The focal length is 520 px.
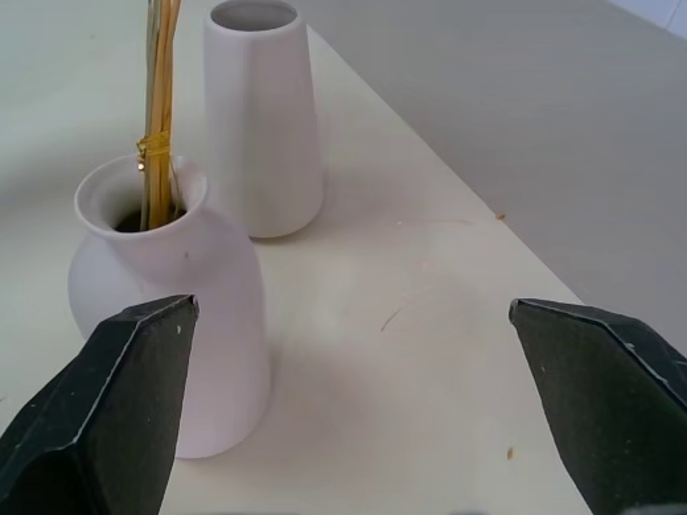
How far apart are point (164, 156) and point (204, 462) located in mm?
151

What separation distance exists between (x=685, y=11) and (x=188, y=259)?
2.182ft

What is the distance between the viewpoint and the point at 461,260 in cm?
36.8

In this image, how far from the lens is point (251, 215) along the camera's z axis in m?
0.342

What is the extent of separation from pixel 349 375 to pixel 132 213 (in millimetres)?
152

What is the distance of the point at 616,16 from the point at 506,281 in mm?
556

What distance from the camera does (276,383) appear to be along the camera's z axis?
0.282 metres

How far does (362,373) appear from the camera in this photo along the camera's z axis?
29.5 cm

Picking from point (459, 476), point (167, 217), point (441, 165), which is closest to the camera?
point (167, 217)

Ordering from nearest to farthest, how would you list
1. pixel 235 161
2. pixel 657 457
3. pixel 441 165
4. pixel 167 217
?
pixel 657 457
pixel 167 217
pixel 235 161
pixel 441 165

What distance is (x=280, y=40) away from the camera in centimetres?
27.7

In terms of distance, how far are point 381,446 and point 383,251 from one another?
0.470ft

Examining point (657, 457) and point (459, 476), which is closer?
point (657, 457)

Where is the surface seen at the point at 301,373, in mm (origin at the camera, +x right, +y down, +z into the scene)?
(-23, 64, 290)

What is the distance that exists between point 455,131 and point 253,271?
0.330 m

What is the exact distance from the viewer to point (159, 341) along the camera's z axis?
0.263 feet

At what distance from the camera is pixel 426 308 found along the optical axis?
13.19 inches

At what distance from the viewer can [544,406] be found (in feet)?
0.311

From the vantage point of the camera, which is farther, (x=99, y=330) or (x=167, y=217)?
(x=167, y=217)

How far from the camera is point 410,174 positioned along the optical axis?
0.432 m

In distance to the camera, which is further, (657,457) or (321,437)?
(321,437)

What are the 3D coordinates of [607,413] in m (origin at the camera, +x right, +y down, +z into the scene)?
(0.038, 0.023, 0.077)

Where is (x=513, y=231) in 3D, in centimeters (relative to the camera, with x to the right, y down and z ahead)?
(12.5, -1.9, 39.4)
